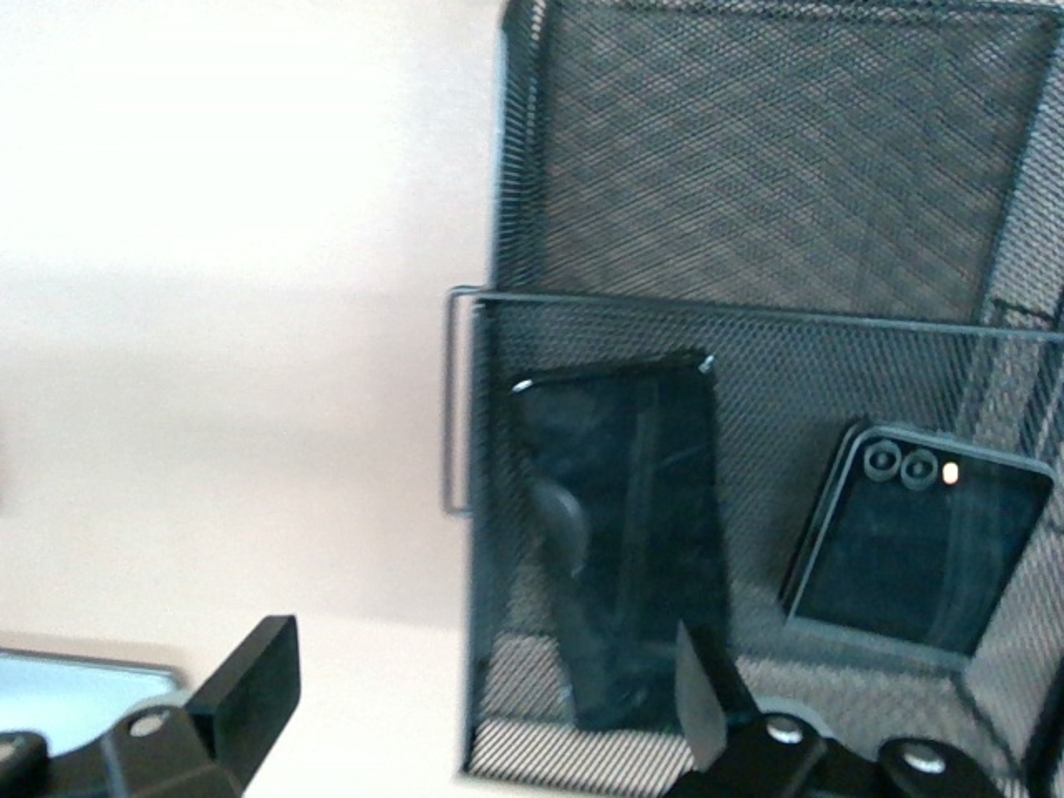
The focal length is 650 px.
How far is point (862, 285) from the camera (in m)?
0.342
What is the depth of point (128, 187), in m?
0.362
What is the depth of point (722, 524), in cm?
24.7
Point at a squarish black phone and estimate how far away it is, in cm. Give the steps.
Location: (916, 539)
Opposite edges: (813, 514), (1015, 565)
Span in pixels = √((1015 − 813)² + (565 − 514)²) = 208 px
Physical span ≈ 7.3 cm
Distance = focal length × physical span / span in pixels = 650 × 7.3 / 208 = 22.8 cm
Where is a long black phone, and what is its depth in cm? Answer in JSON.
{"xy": [625, 532], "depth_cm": 24.5}
